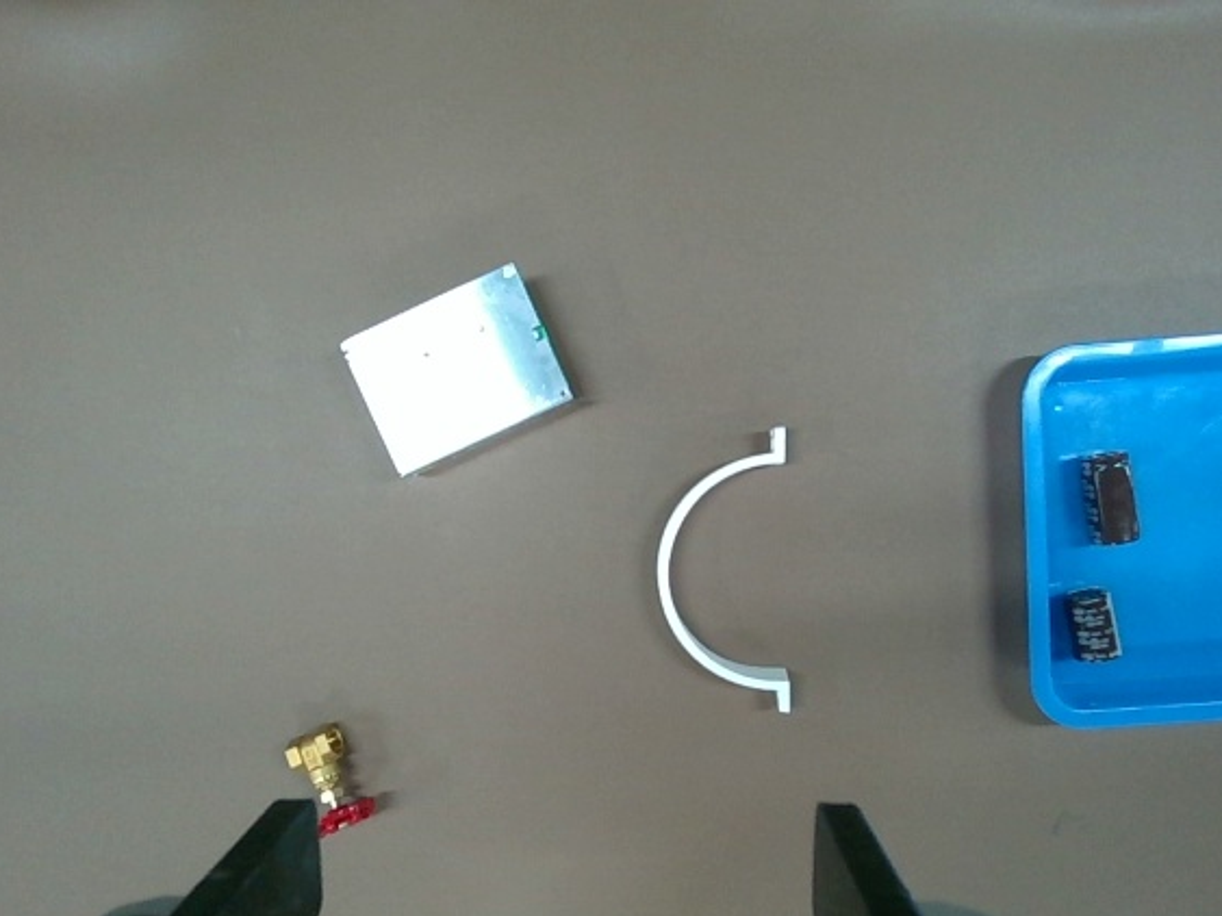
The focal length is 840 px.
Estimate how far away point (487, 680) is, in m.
0.621
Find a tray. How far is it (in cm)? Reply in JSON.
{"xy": [1203, 411], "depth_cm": 58.6}
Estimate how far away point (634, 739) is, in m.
0.621
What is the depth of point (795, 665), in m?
0.612
